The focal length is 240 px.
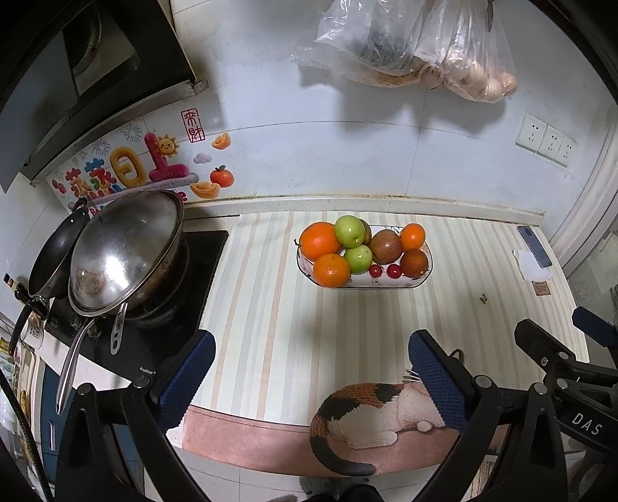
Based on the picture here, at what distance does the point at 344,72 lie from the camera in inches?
11.69

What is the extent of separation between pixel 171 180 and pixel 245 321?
1.397 feet

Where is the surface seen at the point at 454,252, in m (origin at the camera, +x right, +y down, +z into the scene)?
(0.342, -0.021, 0.495)

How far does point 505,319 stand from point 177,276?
704 millimetres

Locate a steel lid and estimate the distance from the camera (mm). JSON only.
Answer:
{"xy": [123, 251], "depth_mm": 318}

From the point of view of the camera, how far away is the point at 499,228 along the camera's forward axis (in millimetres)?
534

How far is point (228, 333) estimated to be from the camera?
1.370ft

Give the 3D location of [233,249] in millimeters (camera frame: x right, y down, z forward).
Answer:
(-185, -29, 541)

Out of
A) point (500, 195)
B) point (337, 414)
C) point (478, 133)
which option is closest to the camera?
point (337, 414)

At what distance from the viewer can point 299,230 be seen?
1.842 feet

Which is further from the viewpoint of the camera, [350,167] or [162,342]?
[350,167]

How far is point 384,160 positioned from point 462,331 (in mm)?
399

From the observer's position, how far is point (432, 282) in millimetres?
454

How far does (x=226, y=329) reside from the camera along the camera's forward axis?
1.385ft

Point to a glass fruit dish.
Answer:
(412, 282)

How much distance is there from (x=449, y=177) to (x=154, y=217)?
0.664 meters

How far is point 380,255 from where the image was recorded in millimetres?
448

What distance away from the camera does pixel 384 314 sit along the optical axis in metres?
0.424

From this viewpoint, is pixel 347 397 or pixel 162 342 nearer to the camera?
pixel 347 397
